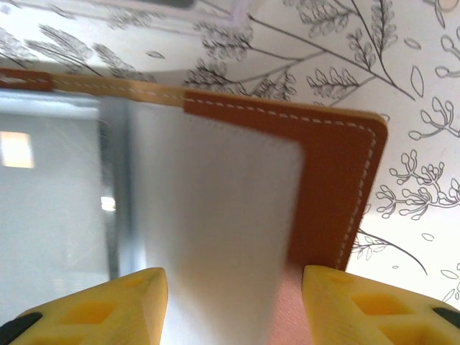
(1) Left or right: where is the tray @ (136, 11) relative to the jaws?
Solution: Left, as far as I can tell.
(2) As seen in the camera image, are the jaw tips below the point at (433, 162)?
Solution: Yes.
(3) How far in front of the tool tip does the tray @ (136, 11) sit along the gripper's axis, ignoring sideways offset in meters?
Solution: 0.028 metres from the fingertips.
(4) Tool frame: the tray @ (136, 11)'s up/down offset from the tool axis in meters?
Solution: Estimate: 0.080 metres up.
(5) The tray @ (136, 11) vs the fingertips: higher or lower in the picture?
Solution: The tray @ (136, 11) is higher in the picture.
